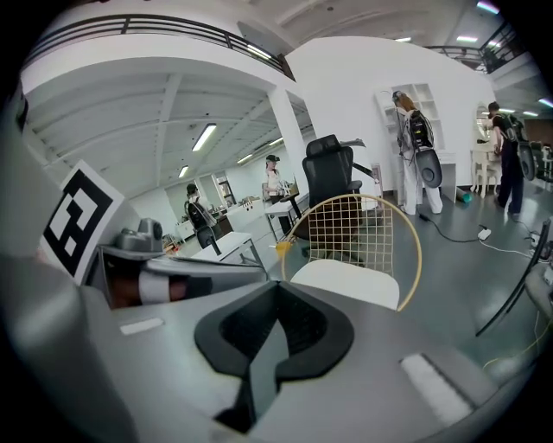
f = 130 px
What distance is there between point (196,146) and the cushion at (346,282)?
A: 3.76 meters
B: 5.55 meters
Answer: A: 3.76 meters
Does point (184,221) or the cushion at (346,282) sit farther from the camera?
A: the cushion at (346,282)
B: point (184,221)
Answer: B: point (184,221)
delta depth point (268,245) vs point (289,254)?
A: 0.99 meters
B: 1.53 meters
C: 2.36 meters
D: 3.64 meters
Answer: A: 0.99 meters
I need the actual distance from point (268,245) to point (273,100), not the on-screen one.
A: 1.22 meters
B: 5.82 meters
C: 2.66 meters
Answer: C: 2.66 meters
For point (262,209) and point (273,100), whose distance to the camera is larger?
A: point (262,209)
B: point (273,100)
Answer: A: point (262,209)
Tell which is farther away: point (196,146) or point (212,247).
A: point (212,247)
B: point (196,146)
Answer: B: point (196,146)
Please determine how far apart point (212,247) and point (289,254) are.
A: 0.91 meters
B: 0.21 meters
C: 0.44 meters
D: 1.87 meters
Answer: A: 0.91 meters
